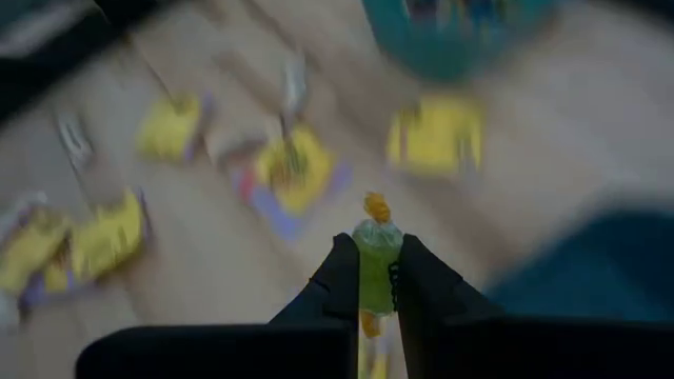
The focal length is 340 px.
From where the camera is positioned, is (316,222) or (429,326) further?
(316,222)

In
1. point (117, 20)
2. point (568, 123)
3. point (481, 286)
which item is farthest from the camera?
point (117, 20)

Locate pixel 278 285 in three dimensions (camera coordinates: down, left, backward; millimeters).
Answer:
(78, 51, -283)

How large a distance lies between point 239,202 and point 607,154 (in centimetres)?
31.4

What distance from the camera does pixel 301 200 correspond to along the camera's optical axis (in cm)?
29.8

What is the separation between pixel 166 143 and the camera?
35.6 cm

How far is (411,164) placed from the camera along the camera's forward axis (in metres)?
0.29

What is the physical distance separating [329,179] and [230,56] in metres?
0.22

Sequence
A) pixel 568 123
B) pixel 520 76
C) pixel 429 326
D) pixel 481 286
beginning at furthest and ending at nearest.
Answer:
pixel 520 76, pixel 568 123, pixel 481 286, pixel 429 326

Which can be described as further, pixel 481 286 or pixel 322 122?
pixel 322 122

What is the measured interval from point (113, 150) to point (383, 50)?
320mm

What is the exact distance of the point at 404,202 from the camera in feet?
0.95

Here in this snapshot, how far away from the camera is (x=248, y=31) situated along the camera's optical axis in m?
0.42

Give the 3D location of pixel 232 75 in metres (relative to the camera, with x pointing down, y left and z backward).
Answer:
(-0.134, 0.124, -0.393)

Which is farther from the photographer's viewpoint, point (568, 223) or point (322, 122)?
point (322, 122)

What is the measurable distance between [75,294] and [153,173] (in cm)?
13.4

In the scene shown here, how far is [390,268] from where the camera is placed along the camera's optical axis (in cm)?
9.5

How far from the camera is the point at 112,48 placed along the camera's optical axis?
46.4cm

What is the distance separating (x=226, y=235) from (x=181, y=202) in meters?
0.07

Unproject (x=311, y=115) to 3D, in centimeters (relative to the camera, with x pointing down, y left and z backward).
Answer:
(-7.7, 2.9, -34.7)

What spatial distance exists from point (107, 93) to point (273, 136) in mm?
258

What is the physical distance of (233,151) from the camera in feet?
1.15

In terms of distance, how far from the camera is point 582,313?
228 mm
